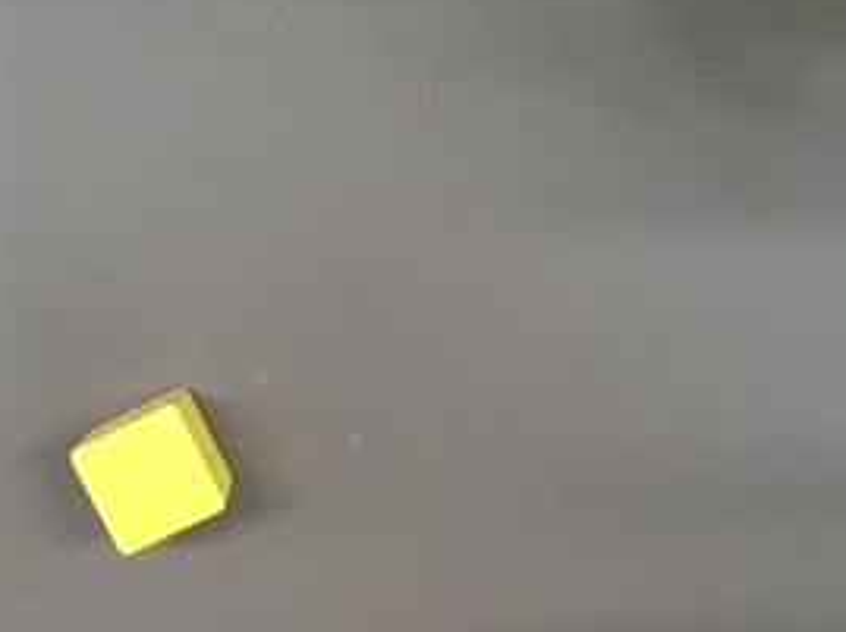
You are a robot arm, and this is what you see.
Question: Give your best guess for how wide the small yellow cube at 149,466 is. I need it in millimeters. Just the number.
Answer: 54

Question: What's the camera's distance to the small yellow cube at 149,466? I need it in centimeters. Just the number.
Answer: 49.4

